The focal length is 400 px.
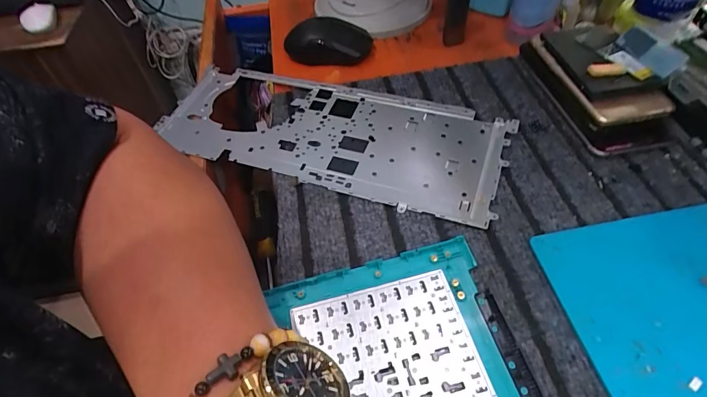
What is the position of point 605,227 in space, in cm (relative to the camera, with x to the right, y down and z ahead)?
(18.9, 2.2, 29.9)

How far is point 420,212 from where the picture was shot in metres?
0.320

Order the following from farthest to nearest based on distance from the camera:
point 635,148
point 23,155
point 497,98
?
point 497,98
point 635,148
point 23,155

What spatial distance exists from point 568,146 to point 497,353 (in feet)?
0.691

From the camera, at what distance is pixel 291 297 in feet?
0.926

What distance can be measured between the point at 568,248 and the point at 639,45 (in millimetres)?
224

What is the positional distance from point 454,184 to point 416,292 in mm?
105

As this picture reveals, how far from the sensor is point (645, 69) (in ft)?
1.174

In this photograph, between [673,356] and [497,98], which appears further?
[497,98]

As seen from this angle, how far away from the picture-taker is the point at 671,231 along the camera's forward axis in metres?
0.293

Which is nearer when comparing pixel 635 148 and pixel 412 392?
pixel 412 392

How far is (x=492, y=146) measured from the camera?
356 millimetres

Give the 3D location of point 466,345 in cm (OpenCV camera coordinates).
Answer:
(7.1, 9.3, 25.1)

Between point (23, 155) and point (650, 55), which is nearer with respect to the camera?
point (23, 155)

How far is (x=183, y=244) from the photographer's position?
8.83 inches

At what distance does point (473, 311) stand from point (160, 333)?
0.188 meters

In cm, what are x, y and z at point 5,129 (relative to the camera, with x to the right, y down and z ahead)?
(-18.8, -3.8, 21.5)

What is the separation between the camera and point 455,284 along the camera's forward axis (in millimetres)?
275

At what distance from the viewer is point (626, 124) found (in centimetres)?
34.9

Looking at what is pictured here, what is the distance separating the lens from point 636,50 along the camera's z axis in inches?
14.60

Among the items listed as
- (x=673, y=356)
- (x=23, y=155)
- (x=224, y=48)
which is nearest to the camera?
(x=23, y=155)

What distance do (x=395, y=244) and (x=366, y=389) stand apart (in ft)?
0.354

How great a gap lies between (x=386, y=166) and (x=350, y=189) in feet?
0.128
